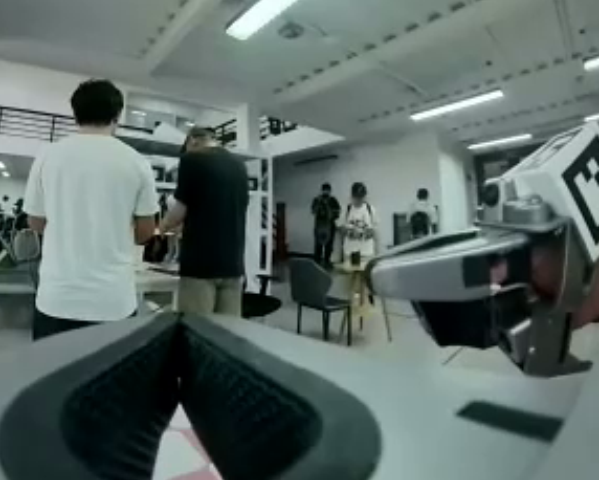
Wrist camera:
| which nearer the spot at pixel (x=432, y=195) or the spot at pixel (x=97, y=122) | the spot at pixel (x=97, y=122) |
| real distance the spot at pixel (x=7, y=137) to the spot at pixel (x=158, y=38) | 3.26m |
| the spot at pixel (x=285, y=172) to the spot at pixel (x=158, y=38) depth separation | 3.75m |
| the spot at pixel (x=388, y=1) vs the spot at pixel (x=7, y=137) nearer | the spot at pixel (x=388, y=1) |
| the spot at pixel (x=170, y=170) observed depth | 2.55m |
